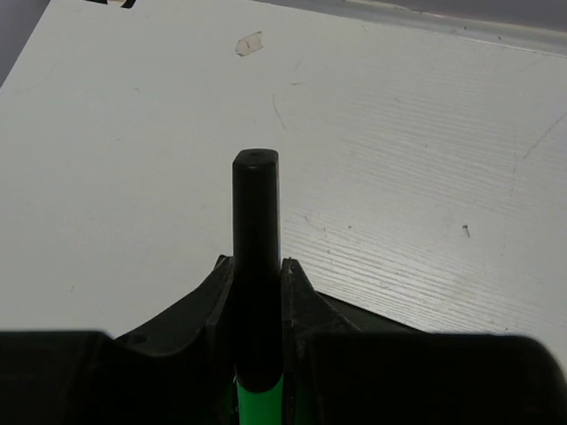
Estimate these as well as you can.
**closest to cam between the spot at (88, 307) and the spot at (40, 393)?**
The spot at (40, 393), I think.

**I need to know: is the spot at (211, 114) nearer the camera than the spot at (364, 267) is? Return a boolean.**
False

**dist the spot at (520, 310) to the spot at (126, 140)?**
About 373 millimeters.

